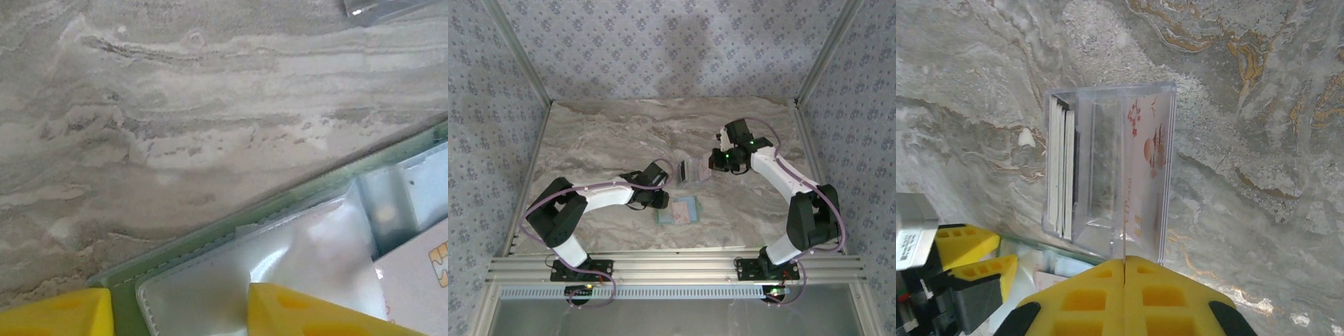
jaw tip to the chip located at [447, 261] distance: 7.5 centimeters.
